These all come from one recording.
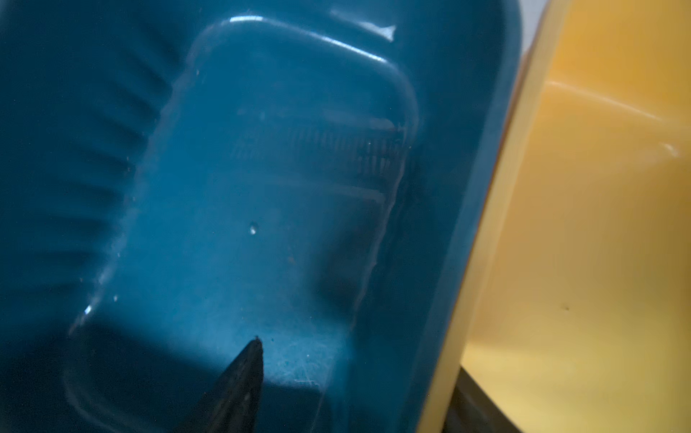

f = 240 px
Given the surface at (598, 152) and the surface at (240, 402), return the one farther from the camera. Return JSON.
{"value": "surface at (598, 152)"}
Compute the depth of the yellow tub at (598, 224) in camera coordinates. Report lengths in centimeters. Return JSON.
{"value_cm": 14.3}
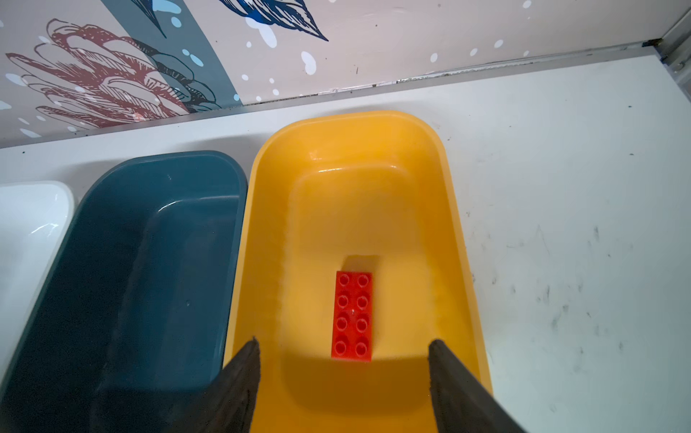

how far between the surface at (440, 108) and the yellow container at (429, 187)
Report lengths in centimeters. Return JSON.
{"value_cm": 12.4}
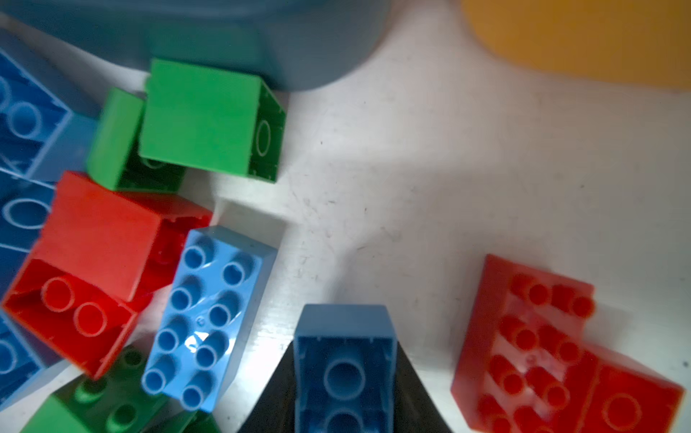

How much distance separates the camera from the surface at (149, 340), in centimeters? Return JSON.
{"value_cm": 11.9}
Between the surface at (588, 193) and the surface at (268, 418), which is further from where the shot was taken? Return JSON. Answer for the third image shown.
{"value": "surface at (588, 193)"}
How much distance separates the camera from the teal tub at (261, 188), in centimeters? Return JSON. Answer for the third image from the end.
{"value_cm": 14.3}
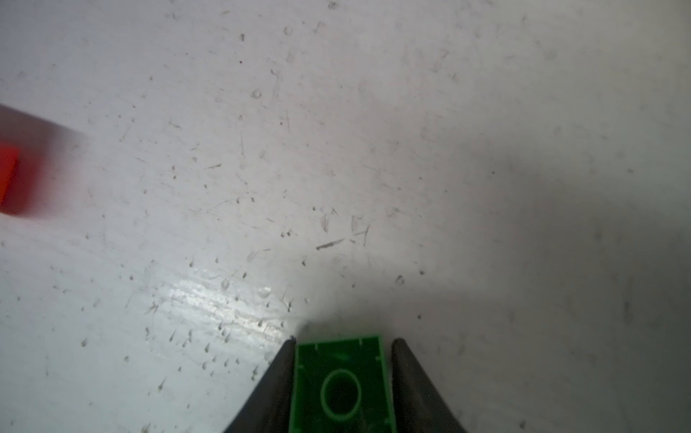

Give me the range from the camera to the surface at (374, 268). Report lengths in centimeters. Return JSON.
{"value_cm": 9.9}
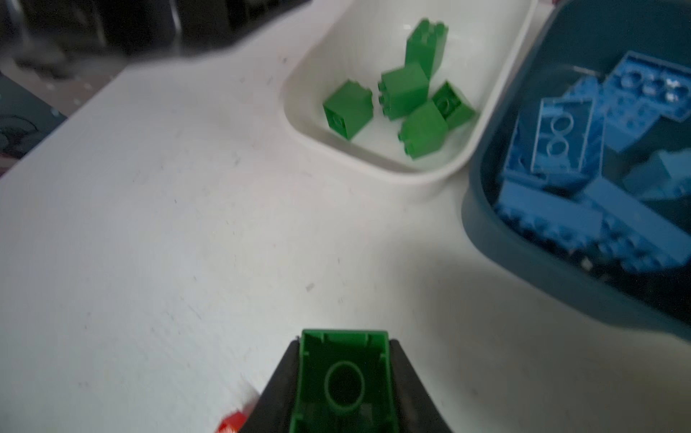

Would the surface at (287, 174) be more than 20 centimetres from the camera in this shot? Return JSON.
{"value": true}
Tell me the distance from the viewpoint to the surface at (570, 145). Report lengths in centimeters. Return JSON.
{"value_cm": 17.6}
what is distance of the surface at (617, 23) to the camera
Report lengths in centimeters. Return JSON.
{"value_cm": 20.1}
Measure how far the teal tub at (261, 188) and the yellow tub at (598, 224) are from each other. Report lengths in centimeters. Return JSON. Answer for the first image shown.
{"value_cm": 20.1}
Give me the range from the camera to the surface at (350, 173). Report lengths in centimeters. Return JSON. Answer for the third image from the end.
{"value_cm": 11.1}
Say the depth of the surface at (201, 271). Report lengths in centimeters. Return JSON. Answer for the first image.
{"value_cm": 14.3}
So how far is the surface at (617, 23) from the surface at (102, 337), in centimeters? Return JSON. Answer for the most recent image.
{"value_cm": 51.4}
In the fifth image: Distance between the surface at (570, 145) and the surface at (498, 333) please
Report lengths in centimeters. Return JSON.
{"value_cm": 13.8}
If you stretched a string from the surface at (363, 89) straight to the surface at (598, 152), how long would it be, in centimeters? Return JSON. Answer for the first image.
{"value_cm": 14.4}
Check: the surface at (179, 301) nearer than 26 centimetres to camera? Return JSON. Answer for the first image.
{"value": true}
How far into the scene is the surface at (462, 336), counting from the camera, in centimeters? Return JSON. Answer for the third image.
{"value_cm": 11.2}
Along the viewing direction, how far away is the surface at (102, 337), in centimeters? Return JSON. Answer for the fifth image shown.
{"value_cm": 21.8}
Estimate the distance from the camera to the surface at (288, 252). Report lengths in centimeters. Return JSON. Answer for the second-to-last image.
{"value_cm": 10.0}
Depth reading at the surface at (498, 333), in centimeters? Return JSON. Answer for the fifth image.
{"value_cm": 17.7}
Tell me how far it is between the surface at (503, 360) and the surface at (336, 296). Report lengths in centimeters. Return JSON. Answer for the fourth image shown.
{"value_cm": 7.0}
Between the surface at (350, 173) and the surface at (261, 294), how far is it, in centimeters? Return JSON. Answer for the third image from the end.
{"value_cm": 6.7}
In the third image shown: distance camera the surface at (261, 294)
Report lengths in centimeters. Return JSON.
{"value_cm": 11.3}
